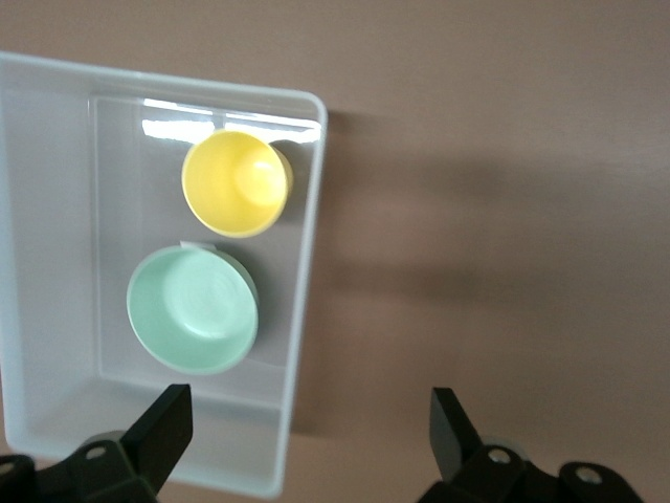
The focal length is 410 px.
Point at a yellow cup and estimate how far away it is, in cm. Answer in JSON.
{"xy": [236, 178], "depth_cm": 35.6}
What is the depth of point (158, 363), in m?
0.43
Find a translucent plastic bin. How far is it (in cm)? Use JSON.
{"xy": [96, 140], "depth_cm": 37.7}
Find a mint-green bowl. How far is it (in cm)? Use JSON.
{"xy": [192, 301], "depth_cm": 41.0}
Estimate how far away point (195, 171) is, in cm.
29.8
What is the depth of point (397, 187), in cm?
36.4
